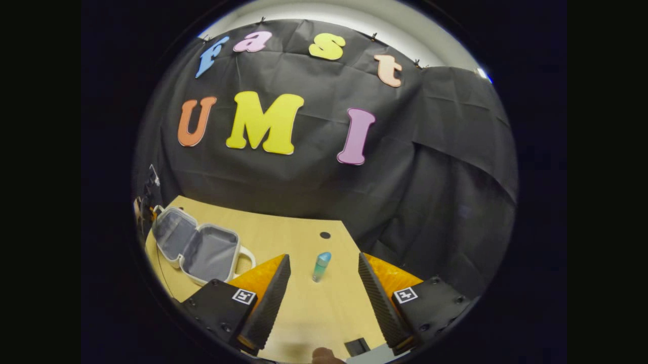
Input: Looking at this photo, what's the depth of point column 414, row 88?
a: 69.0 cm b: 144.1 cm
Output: a
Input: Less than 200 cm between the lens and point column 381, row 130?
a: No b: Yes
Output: b
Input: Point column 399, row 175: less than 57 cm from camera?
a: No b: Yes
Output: a
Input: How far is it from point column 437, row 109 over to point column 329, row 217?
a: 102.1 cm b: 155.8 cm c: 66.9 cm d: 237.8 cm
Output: a
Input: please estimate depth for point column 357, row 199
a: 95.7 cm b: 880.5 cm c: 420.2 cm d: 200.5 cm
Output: a
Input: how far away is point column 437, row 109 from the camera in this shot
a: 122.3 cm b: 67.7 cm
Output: b
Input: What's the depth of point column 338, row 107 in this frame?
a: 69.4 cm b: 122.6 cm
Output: a
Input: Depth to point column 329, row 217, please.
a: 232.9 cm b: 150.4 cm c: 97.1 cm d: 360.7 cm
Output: c
